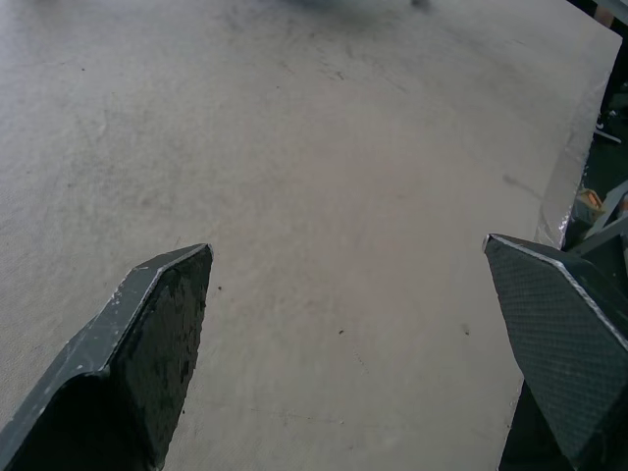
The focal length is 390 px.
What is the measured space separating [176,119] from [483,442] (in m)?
0.183

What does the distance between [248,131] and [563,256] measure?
0.486ft

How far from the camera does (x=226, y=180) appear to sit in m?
0.168

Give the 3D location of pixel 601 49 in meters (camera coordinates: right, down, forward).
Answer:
(0.340, -0.222, 0.459)

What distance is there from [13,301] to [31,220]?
0.030 metres

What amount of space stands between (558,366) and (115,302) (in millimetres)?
80

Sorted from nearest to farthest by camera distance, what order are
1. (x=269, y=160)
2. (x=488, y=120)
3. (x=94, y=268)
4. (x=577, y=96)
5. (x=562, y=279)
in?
(x=562, y=279) → (x=94, y=268) → (x=269, y=160) → (x=488, y=120) → (x=577, y=96)

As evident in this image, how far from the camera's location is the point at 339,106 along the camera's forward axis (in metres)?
0.222

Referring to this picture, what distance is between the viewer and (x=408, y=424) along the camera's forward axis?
0.440 feet

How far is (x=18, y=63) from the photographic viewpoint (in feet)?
0.543

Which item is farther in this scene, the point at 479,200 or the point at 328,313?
the point at 479,200

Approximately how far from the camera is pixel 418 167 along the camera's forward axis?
8.46 inches

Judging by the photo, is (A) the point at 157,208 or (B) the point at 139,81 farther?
(B) the point at 139,81

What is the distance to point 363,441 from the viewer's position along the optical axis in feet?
0.415

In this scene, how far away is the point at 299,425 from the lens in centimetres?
12.3

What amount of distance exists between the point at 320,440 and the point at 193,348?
0.060 m

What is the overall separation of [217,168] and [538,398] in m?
0.142

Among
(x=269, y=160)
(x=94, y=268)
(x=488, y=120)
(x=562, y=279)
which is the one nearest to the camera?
(x=562, y=279)

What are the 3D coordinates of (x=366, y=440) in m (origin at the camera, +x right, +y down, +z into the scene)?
(0.017, 0.067, 0.127)

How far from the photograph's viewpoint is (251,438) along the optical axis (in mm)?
116

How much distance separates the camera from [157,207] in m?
0.150

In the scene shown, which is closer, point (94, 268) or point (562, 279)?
point (562, 279)

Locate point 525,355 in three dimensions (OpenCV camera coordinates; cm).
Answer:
(4.5, 2.6, 8.4)
